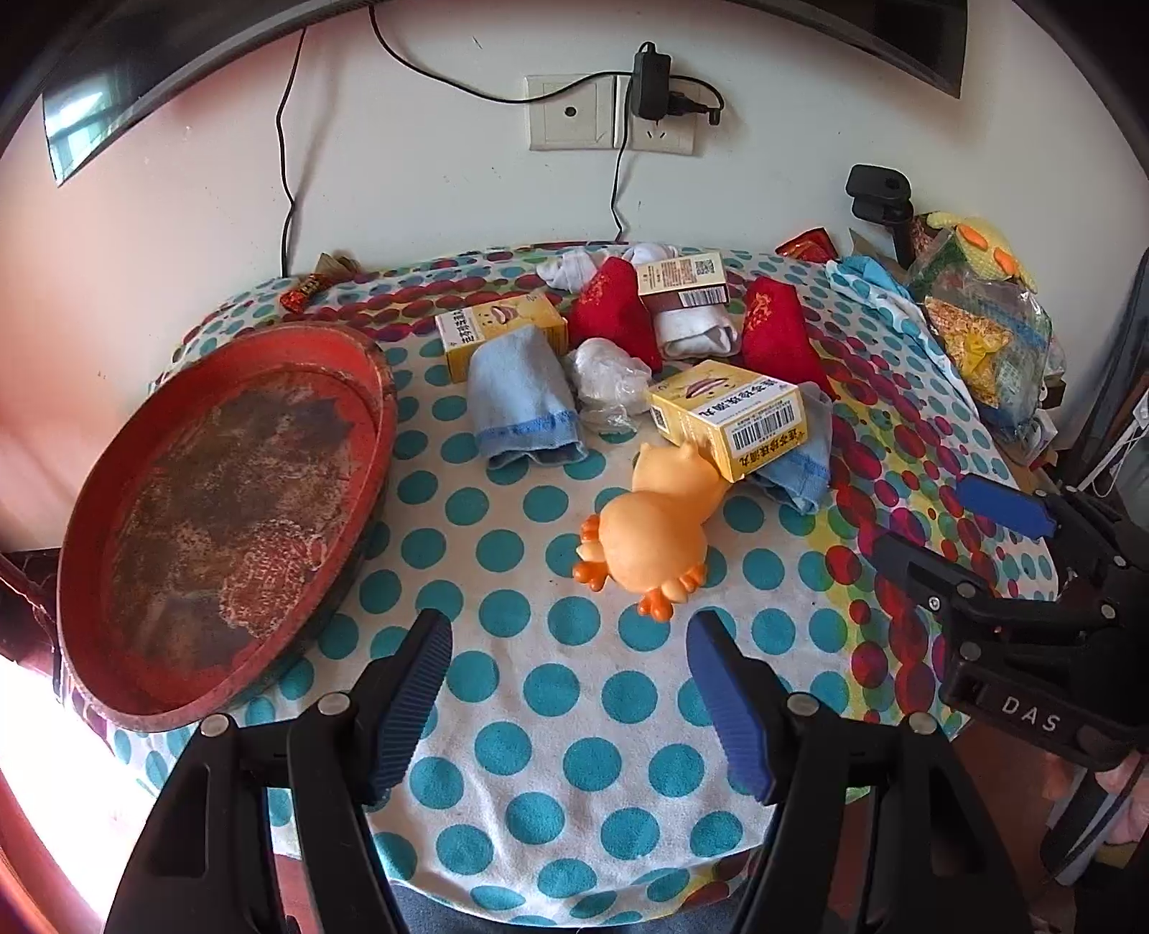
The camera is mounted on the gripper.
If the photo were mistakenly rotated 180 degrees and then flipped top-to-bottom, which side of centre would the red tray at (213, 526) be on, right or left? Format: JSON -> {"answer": "right"}
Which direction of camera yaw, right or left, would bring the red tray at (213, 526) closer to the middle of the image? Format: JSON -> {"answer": "left"}
